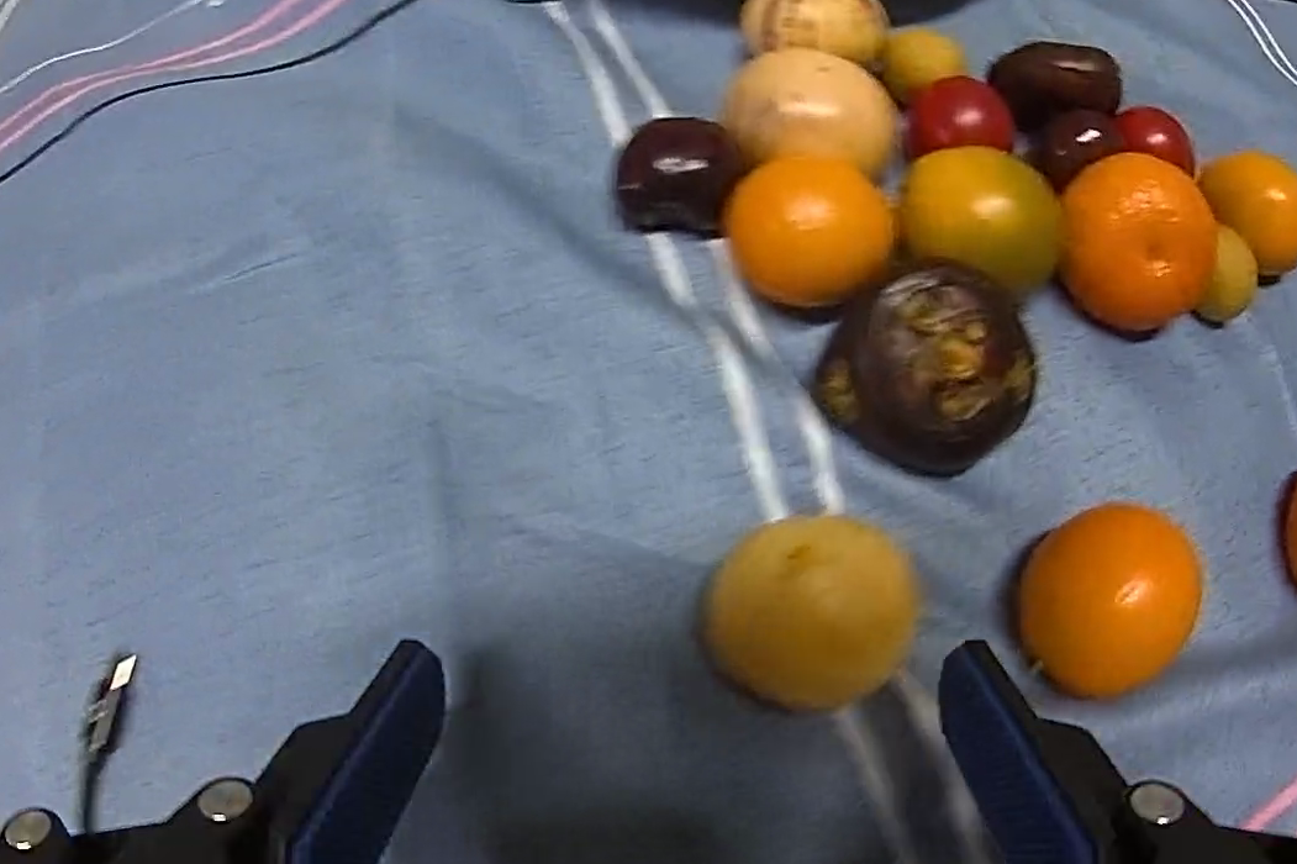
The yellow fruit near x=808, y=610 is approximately 1.5 inches in width.
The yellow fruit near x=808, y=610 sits 5.0 inches from the camera.
